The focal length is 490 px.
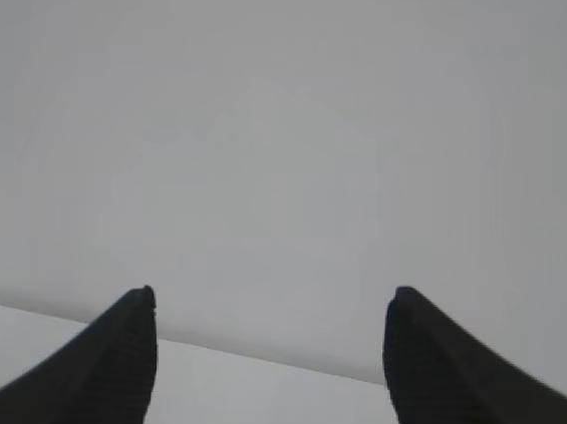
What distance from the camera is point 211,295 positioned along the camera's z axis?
1.560ft

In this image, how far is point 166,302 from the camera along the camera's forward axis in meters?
0.49

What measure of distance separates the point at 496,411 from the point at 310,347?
42.3cm

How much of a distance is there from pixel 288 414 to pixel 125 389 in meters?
0.34

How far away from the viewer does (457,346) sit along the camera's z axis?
0.09m

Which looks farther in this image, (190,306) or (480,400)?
(190,306)

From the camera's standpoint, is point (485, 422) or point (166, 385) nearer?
point (485, 422)

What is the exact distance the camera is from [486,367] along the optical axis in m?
0.08

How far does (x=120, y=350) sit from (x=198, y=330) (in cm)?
41.7

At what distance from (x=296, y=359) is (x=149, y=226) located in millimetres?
194

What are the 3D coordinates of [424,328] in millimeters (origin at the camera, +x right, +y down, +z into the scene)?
(27, 22, 95)

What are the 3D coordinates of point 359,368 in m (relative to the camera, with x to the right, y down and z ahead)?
(0.073, 0.151, 0.481)

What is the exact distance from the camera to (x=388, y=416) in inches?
16.16

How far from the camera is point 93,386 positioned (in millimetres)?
80

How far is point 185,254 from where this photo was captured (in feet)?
1.52

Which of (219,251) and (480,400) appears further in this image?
(219,251)

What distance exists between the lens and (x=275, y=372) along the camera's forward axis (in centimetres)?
45.0

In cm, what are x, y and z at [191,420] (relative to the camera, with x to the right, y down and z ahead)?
(-7.4, 16.7, 39.8)

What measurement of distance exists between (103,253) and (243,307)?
0.15 m

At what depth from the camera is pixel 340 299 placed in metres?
0.46

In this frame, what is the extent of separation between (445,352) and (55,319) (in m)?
0.50
